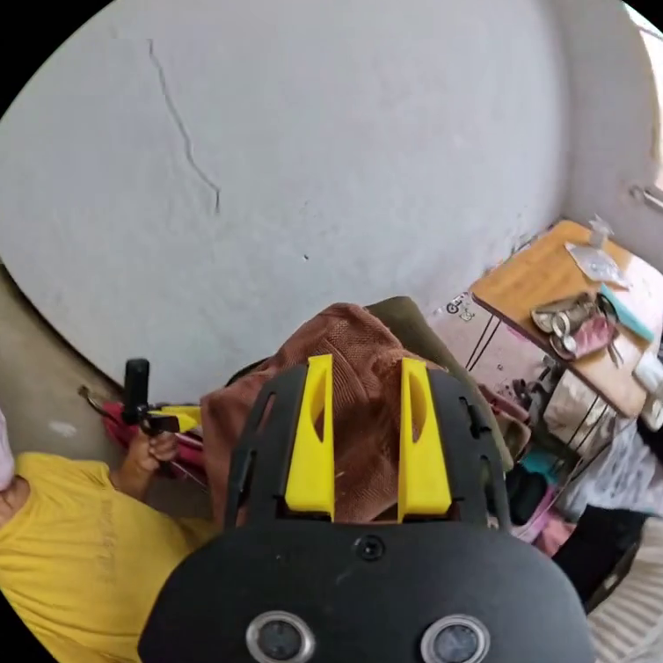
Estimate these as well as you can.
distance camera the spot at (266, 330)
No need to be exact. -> 64 cm, roughly.
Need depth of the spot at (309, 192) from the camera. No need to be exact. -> Its depth is about 50 cm.
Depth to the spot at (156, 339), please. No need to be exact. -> Roughly 49 cm.
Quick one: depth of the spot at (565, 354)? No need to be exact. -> Around 33 cm.
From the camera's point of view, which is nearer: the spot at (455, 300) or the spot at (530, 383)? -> The closer one is the spot at (530, 383).
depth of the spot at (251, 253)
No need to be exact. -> 51 cm from the camera.
